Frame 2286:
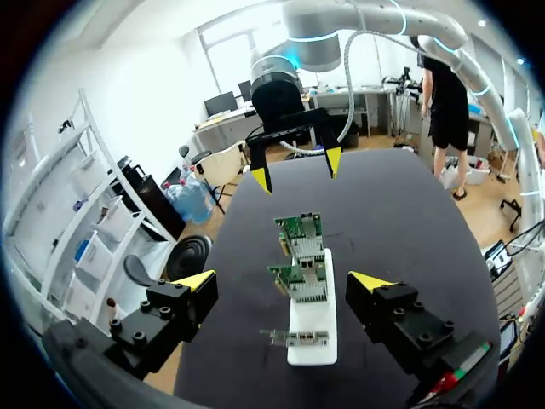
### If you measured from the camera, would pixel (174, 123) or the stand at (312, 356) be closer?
stand at (312, 356)

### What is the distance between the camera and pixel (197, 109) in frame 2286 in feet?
8.4

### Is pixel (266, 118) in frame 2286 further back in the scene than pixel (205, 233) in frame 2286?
No

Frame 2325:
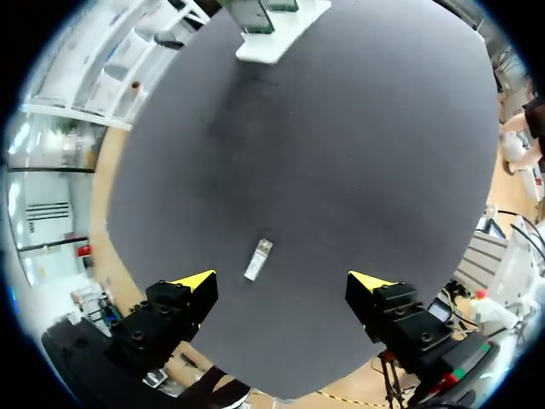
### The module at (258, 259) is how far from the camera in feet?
0.7

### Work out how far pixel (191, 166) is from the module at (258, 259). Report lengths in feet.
0.5

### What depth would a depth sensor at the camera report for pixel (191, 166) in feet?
0.8

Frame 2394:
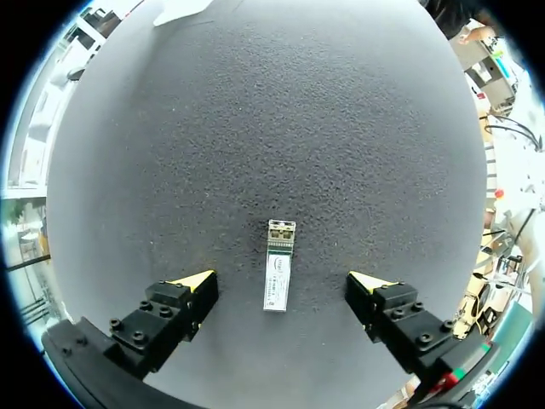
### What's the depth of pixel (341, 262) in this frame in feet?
0.3

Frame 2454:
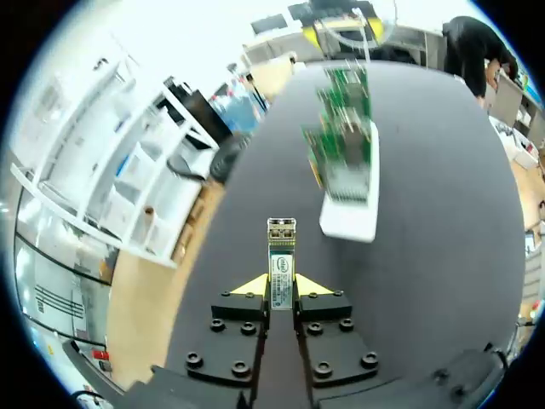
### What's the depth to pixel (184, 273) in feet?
4.1

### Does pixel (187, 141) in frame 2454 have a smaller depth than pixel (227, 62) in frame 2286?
Yes

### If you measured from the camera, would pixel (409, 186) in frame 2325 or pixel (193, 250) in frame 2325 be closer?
pixel (409, 186) in frame 2325

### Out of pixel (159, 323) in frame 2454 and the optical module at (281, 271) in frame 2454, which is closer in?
optical module at (281, 271) in frame 2454

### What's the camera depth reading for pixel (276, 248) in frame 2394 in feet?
0.3

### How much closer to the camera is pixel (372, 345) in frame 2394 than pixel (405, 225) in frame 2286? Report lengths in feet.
0.8

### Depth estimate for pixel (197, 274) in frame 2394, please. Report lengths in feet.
0.3

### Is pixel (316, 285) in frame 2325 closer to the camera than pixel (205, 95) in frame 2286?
Yes

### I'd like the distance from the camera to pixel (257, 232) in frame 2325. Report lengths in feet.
0.7

